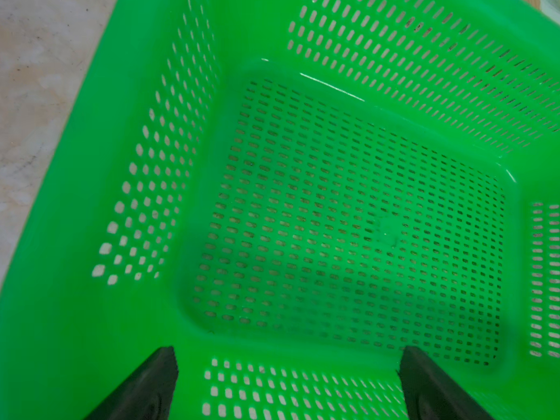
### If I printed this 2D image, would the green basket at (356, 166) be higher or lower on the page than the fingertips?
higher

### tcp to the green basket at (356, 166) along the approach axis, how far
14.0 cm

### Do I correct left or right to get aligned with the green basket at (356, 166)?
right

